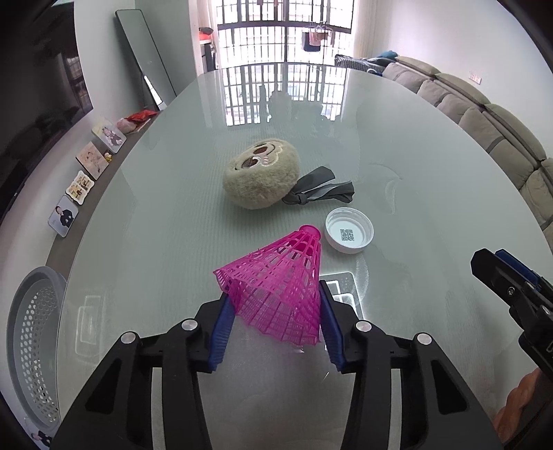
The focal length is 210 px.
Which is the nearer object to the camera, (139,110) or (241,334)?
(241,334)

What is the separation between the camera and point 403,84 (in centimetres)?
167.8

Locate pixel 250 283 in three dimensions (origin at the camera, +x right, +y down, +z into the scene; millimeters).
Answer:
(-11, 23, 91)

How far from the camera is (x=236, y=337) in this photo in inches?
4.75

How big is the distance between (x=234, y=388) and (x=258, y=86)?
1.845 feet

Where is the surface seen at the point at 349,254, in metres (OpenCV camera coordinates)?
(0.057, 0.017, 0.157)

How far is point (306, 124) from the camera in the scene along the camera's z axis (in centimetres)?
28.8

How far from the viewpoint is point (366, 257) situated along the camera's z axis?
6.09 inches

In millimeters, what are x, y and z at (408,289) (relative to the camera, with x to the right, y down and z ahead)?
(102, 45, 137)

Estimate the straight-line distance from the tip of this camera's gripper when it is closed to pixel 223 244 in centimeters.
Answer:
5.8

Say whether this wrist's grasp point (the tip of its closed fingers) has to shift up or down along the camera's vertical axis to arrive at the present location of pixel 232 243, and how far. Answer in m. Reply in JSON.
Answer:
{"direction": "up", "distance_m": 0.026}

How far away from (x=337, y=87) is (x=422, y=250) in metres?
0.486

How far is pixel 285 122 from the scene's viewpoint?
0.292m

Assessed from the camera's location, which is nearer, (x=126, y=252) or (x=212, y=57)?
(x=126, y=252)

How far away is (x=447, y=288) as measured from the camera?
13.4 centimetres

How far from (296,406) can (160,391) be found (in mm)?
87

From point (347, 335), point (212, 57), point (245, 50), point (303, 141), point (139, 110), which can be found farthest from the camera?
point (245, 50)

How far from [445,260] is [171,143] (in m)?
0.366

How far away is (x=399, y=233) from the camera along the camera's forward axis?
0.168 meters

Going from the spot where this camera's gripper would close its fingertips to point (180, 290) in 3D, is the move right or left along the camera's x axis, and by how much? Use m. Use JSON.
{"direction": "left", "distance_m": 0.069}

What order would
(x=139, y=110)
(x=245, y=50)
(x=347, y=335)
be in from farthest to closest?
(x=245, y=50) > (x=139, y=110) > (x=347, y=335)

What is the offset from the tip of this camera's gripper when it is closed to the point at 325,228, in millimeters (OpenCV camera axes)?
(39, -37, 31)

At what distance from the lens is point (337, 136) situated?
0.268 metres

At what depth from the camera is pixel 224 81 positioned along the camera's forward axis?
48.3 centimetres

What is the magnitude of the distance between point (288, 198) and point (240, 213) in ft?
0.144

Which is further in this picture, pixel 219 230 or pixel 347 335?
pixel 219 230

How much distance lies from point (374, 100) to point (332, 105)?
6.09 inches
